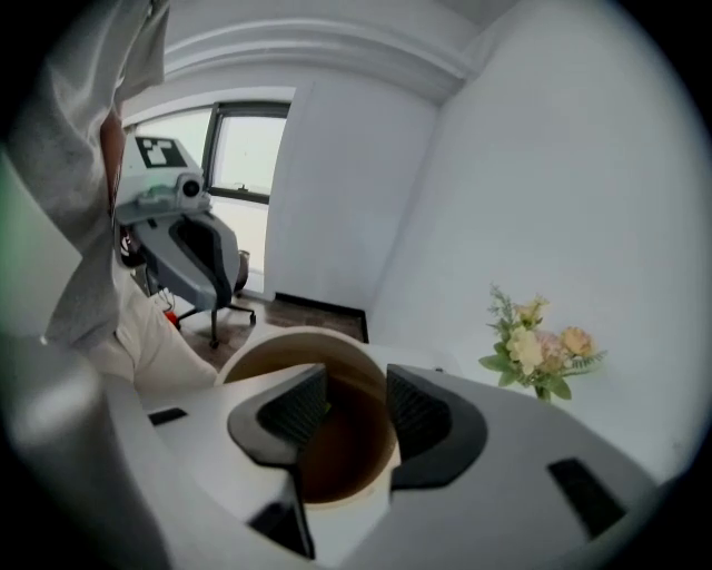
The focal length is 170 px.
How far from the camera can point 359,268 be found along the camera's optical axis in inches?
56.88

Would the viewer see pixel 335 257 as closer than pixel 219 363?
No

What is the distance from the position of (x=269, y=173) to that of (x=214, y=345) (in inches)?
57.52

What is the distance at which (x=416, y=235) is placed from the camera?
93.6 cm

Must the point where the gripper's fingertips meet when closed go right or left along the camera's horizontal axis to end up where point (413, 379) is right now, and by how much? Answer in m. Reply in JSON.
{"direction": "right", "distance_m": 0.034}

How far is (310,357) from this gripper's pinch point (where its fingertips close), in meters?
0.12

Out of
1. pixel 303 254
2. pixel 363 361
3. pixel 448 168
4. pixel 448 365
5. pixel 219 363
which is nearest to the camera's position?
pixel 363 361

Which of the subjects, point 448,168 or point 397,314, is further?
point 397,314

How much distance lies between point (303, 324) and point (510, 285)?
4.805 ft

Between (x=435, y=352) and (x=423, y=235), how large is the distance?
62.4cm

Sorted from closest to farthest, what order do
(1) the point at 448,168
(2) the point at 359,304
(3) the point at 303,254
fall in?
(1) the point at 448,168 → (3) the point at 303,254 → (2) the point at 359,304

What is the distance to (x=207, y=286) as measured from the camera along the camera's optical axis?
0.319 ft

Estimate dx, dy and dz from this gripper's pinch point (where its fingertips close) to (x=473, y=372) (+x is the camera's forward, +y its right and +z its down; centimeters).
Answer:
(27.4, 33.1, 19.4)

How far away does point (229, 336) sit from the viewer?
3.570 feet

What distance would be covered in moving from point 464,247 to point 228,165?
76.68 inches

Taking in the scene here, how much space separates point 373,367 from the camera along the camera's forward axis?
18.6 centimetres

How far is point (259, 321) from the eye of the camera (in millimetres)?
1330

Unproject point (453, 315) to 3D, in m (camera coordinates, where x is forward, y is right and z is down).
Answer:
(0.527, 0.333, 0.110)

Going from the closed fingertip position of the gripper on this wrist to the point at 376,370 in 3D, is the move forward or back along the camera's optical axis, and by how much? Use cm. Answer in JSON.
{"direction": "forward", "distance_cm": 7.6}

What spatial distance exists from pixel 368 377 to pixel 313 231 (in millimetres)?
1270

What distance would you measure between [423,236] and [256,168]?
1.50 meters

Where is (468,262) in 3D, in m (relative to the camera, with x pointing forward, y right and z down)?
(0.505, 0.379, -0.073)

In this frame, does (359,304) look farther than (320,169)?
Yes

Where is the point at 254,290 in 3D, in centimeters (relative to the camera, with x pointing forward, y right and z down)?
(150.1, -100.8, 6.3)

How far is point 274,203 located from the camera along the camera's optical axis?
116.5 centimetres

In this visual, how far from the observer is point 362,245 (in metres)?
1.34

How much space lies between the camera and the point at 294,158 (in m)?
1.01
